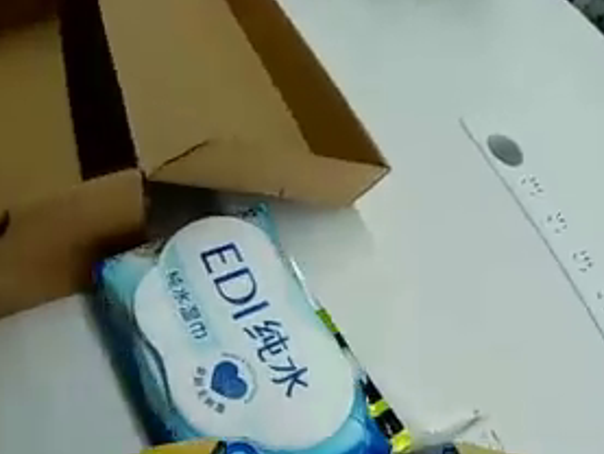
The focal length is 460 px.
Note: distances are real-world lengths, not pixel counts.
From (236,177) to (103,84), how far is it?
116 mm

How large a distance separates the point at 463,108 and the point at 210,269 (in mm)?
333

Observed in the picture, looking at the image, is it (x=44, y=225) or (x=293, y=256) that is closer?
(x=44, y=225)

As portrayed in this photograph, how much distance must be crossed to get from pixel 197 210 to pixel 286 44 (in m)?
0.157

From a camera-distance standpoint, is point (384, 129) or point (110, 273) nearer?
point (110, 273)

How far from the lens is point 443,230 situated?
1.092ft

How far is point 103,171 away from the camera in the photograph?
279 mm

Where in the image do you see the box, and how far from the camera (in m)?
[53, 105], 0.302 m

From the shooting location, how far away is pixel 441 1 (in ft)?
1.846

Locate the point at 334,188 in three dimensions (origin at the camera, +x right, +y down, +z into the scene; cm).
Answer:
(2.0, -2.3, 27.4)

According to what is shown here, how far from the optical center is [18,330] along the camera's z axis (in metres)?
0.218

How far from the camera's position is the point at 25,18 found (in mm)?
338

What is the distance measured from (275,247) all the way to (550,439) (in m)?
0.229

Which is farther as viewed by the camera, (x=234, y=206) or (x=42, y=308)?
(x=234, y=206)

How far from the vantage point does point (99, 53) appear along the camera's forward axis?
0.842 ft

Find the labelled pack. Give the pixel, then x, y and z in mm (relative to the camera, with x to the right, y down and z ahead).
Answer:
(227,367), at (-30, 55, 174)

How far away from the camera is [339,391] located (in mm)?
180

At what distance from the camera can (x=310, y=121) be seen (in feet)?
1.076

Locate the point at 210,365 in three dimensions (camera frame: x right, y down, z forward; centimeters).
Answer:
(-3.7, 5.4, 17.3)
